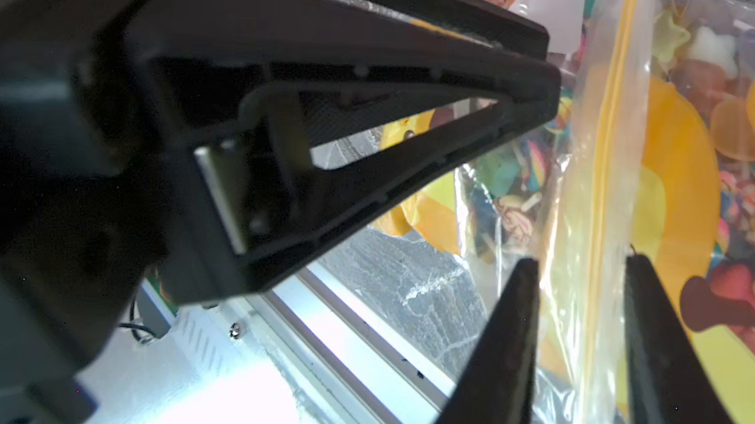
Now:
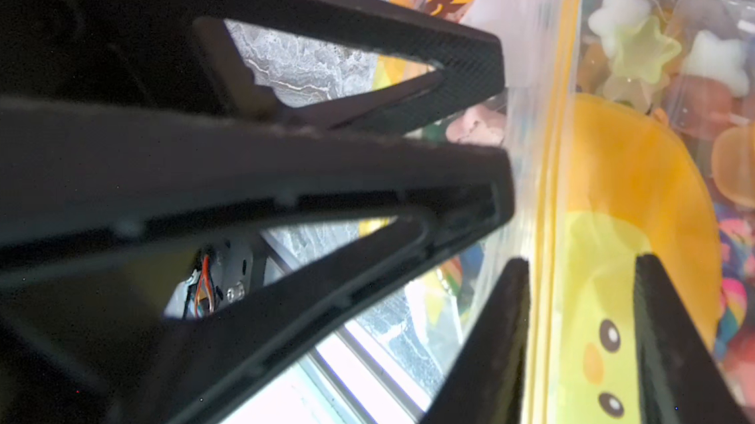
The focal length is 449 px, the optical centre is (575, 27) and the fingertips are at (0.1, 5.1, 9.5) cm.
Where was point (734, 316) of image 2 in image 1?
[720, 249]
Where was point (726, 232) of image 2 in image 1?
[721, 181]
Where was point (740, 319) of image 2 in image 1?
[724, 252]
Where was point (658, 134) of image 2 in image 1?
[674, 98]
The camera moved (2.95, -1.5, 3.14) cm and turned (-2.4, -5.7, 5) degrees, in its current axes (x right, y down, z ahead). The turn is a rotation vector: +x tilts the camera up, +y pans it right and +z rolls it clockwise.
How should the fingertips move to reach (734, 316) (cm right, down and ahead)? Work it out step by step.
In image 1: (720, 249)
Lens distortion: small
Corrected for the turn = (720, 249) rotated by (2.4, 5.7, -5) degrees = (786, 219)
Shift in y = 219 - 316 = -97 px
Pixels from centre = 219 - 27 = 192 px
Depth = (focal length × move down - pixels from centre × move ahead) / shift = (449 × (-1.5) - 192 × 3.14) / (-97) = (-673.5 - 602.88) / (-97) = -1276.38 / (-97) = 13.2 cm
Right of the camera ≈ 4.7 cm
Down from the camera ≈ 8.0 cm
Offset = (right, down, depth) - fingertips = (4.7, 8.0, 13.2) - (0.1, 5.1, 9.5) = (4.6, 2.9, 3.7) cm
Between the fingers? no
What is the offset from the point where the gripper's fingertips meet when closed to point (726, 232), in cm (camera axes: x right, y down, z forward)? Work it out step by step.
In image 1: (721, 181)
Lens distortion: small
Corrected for the turn = (721, 181) rotated by (2.4, 5.7, -5) degrees = (783, 150)
Shift in y = 150 - 232 = -82 px
Pixels from centre = 150 - 27 = 123 px
Depth = (focal length × move down - pixels from centre × move ahead) / shift = (449 × (-1.5) - 123 × 3.14) / (-82) = (-673.5 - 386.22) / (-82) = -1059.72 / (-82) = 12.9 cm
Right of the camera ≈ 4.3 cm
Down from the camera ≈ 5.5 cm
Offset = (right, down, depth) - fingertips = (4.3, 5.5, 12.9) - (0.1, 5.1, 9.5) = (4.2, 0.4, 3.4) cm
Between the fingers? no
